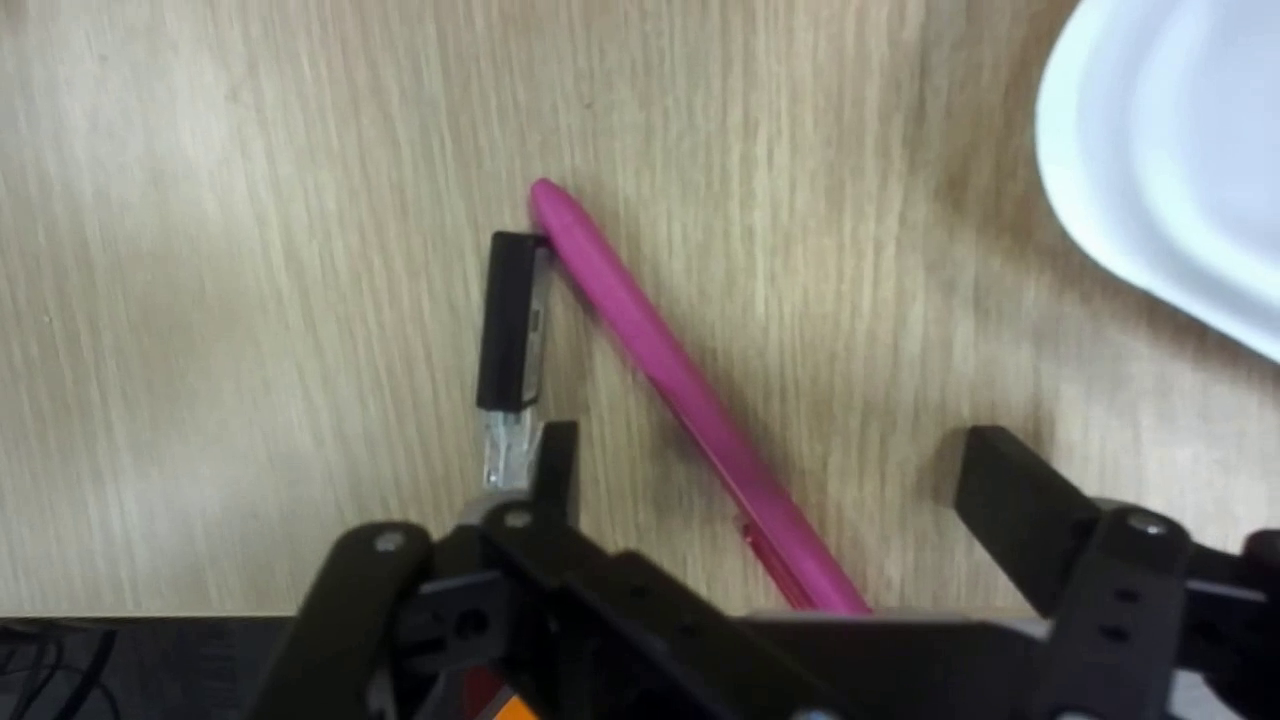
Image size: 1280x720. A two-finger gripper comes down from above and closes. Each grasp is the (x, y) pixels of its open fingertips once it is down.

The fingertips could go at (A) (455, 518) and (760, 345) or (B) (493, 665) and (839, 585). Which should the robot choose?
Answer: A

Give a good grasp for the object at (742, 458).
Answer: [[446, 465], [819, 420]]

